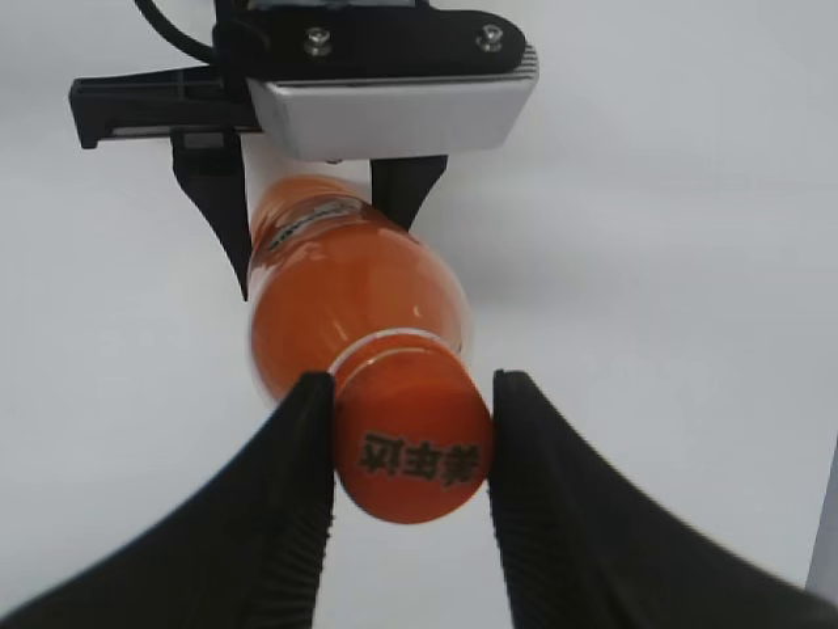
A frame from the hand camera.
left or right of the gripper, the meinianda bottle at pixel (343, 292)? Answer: Left
